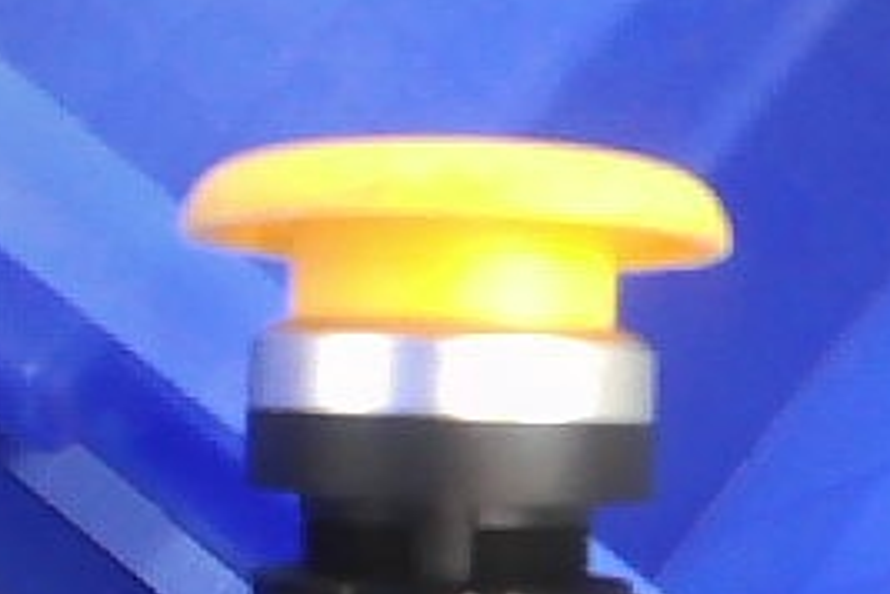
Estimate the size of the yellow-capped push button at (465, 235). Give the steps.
Physical span ≈ 3.8 cm
Endpoints: (191, 235), (728, 235)
Apparent span = 728 - 191 = 537 px
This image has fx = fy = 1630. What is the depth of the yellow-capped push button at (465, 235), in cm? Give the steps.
Depth = focal length · physical span / apparent span = 1630 · 3.8 / 537 = 11.5 cm
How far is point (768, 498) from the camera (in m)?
0.32
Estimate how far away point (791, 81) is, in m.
0.38
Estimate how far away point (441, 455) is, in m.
0.11
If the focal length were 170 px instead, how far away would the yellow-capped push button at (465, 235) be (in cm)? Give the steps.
Depth = focal length · physical span / apparent span = 170 · 3.8 / 537 = 1.2 cm
